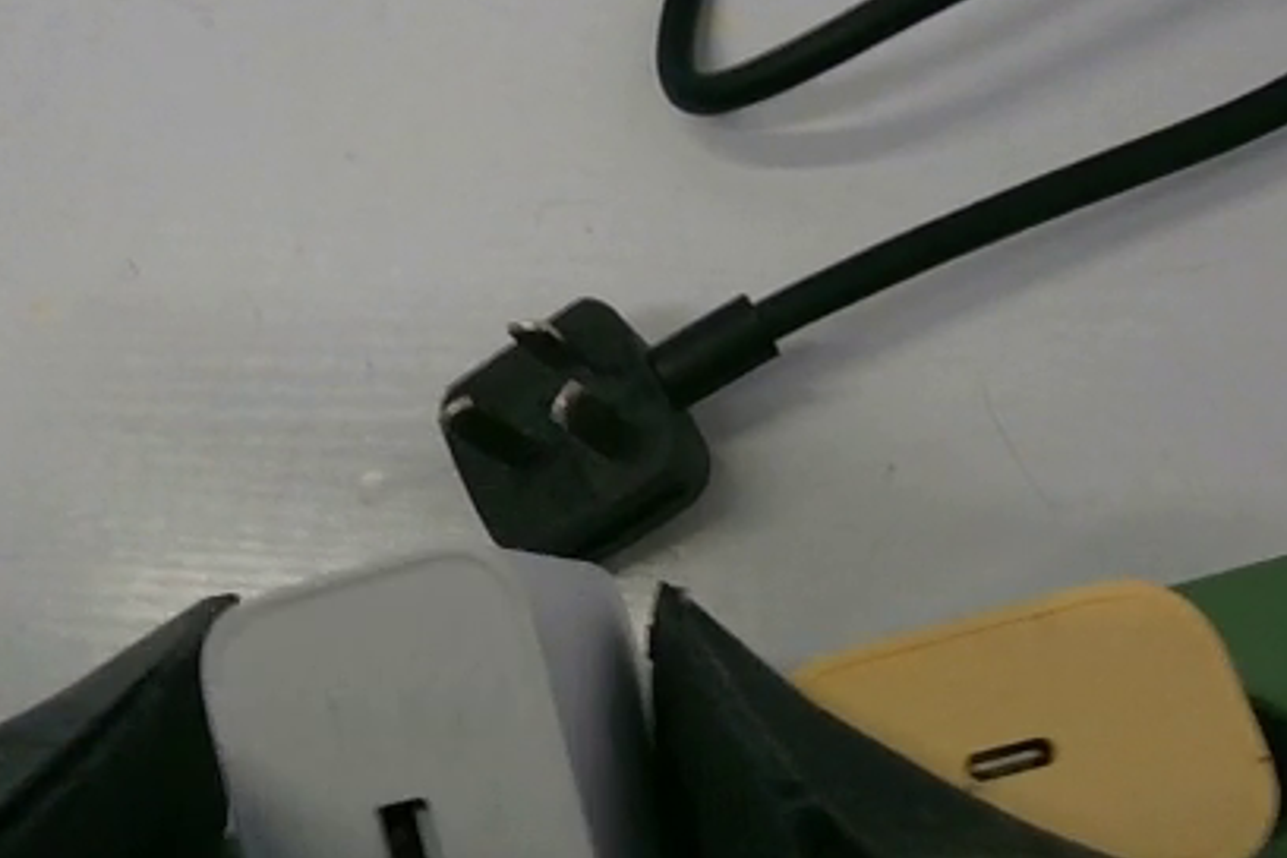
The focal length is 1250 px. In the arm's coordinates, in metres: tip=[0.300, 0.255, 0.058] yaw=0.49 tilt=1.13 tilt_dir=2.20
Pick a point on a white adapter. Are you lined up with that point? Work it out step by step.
White adapter: pixel (427, 720)
Where the gripper would land if lowered vertically: (447, 633)
Error right in the image: about 0.013 m
Error up in the image: about -0.012 m
Image right, in the arm's axes = (cos(yaw), sin(yaw)) = (cos(0.49), sin(0.49)) = (0.882, 0.471)
Image up, in the arm's axes = (-sin(yaw), cos(yaw)) = (-0.471, 0.882)
Move = error right * image right + error up * image up = 0.013 * (0.882, 0.471) + (-0.012) * (-0.471, 0.882) = (0.017, -0.004) m
New position = tip + move = (0.300, 0.255) + (0.017, -0.004) = (0.317, 0.251) m
Length of the move = sqrt(0.017^2 + (-0.004)^2) = 0.017 m
Lined up (within 0.02 m)? 0.017 < 0.02, so yes
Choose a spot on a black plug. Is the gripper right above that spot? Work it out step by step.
Black plug: pixel (575, 440)
Where the gripper would land if lowered vertically: (447, 633)
Error right in the image: about 0.007 m
Error up in the image: about 0.034 m
Image right, in the arm's axes = (cos(yaw), sin(yaw)) = (cos(0.49), sin(0.49)) = (0.882, 0.471)
Image up, in the arm's axes = (-sin(yaw), cos(yaw)) = (-0.471, 0.882)
Move = error right * image right + error up * image up = 0.007 * (0.882, 0.471) + 0.034 * (-0.471, 0.882) = (-0.010, 0.033) m
New position = tip + move = (0.300, 0.255) + (-0.010, 0.033) = (0.290, 0.288) m
Length of the move = sqrt((-0.010)^2 + 0.033^2) = 0.034 m
Lined up (within 0.02 m)? 0.034 >= 0.02, so no
